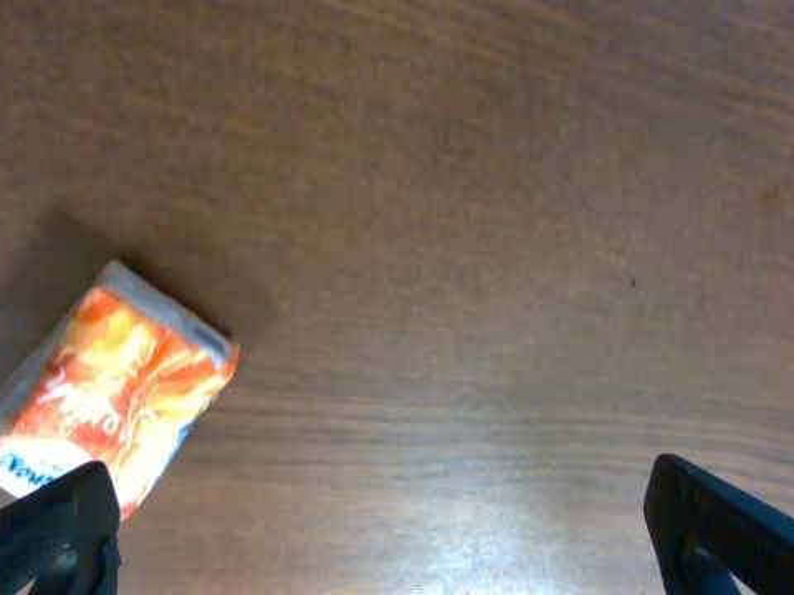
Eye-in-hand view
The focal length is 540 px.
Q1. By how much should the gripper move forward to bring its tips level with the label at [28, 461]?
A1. Approx. 5.4 cm.

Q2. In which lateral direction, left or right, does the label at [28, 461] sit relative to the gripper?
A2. That's left.

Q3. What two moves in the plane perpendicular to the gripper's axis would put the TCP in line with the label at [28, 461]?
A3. Shift 10.9 cm to the left and 4.5 cm down.

